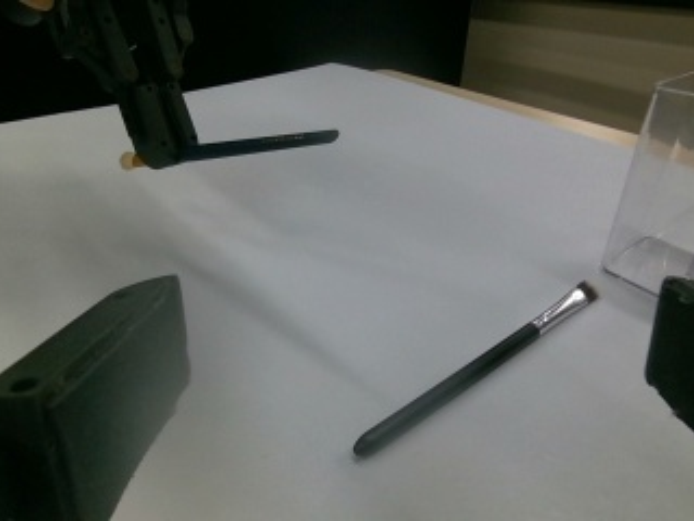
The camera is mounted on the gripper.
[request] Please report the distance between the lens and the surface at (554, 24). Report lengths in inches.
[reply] 57.5 inches
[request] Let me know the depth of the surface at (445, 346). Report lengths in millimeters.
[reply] 210 millimeters
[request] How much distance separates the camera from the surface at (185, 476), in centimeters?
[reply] 16.5 centimeters
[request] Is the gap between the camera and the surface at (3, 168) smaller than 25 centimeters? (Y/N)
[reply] N
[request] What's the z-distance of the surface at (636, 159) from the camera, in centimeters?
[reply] 21.8 centimeters
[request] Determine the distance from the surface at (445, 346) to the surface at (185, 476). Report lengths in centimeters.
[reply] 11.5 centimeters
